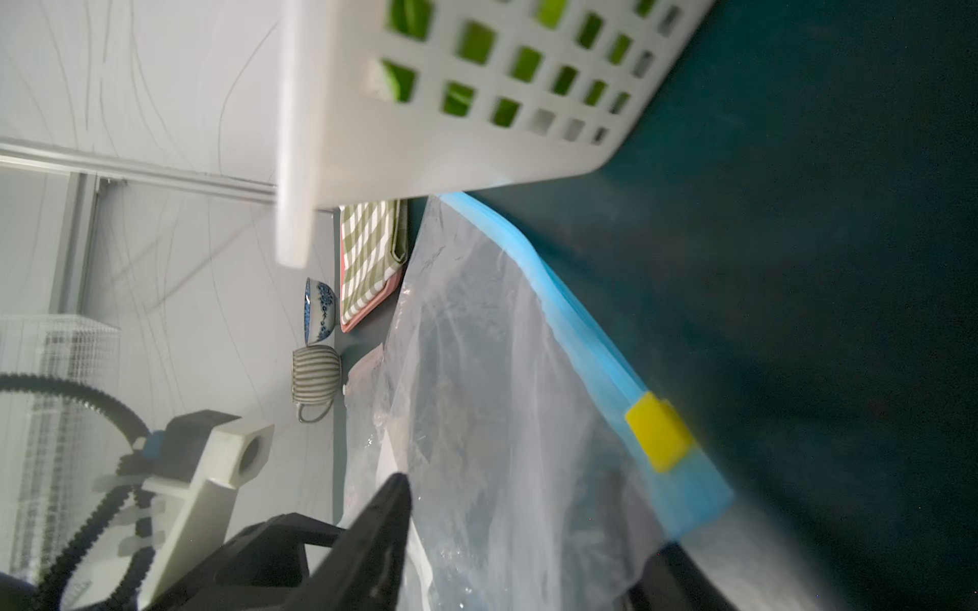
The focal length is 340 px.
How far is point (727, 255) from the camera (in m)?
0.101
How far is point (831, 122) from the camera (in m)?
0.083
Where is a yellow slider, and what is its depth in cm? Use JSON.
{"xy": [658, 433], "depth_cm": 10.5}
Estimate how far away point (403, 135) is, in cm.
8.2
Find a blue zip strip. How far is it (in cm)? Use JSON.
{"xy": [572, 317], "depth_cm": 13.8}
